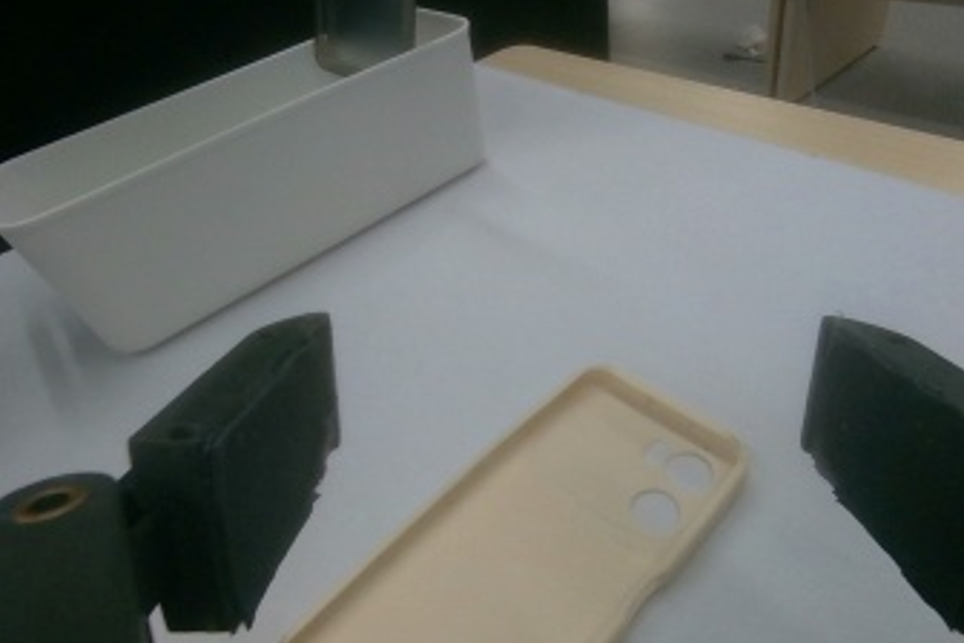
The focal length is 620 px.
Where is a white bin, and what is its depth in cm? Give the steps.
Position in the image: (159, 210)
Edges: (39, 269), (473, 96)
Apparent size = √((473 - 39)² + (269 - 96)²) = 467 px
True size ≈ 25.4 cm
Distance from the camera = focal length × true size / apparent size = 620 × 25.4 / 467 = 33.7 cm
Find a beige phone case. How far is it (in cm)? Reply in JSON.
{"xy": [526, 566], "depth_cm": 21.5}
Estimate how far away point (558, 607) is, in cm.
20.3
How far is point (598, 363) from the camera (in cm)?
28.4
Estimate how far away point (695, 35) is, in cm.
229.3
